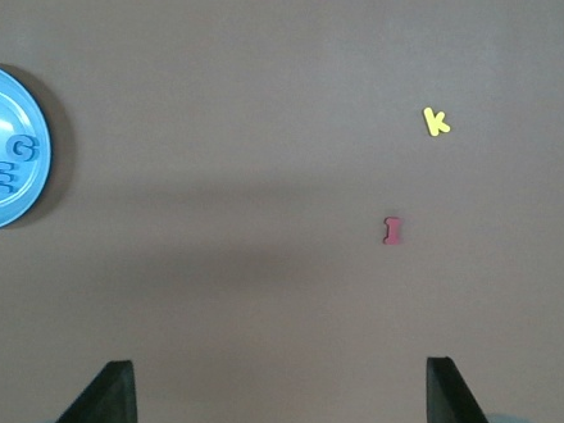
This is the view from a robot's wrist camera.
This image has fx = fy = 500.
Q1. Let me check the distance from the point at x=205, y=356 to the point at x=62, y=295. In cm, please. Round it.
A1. 19 cm.

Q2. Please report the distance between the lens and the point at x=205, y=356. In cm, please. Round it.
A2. 62 cm.

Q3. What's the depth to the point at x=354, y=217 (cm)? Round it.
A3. 58 cm.

